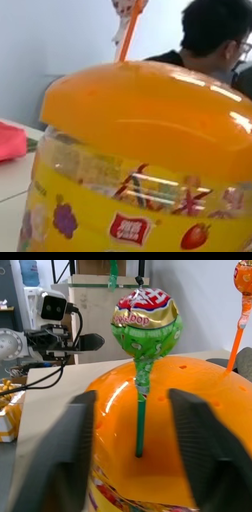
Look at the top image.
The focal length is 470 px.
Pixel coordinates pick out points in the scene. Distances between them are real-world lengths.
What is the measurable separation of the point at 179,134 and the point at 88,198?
4.9cm

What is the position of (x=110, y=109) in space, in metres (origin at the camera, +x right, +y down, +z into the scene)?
(-0.007, -0.007, 0.209)

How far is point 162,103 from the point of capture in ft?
0.67

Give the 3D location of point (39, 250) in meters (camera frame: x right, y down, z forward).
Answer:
(-0.042, 0.061, 0.224)

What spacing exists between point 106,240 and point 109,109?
58 millimetres

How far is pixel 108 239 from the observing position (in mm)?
204

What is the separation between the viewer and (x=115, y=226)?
0.20 m

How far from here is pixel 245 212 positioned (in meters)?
0.21

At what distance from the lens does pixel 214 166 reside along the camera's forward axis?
201 millimetres

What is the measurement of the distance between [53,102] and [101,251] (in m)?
0.08

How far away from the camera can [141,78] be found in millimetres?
220

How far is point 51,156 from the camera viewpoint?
225 mm

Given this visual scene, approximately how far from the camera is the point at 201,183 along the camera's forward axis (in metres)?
0.20

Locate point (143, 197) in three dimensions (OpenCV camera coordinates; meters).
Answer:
(0.007, 0.031, 0.200)

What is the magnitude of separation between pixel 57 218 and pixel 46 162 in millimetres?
28

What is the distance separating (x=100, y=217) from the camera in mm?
204
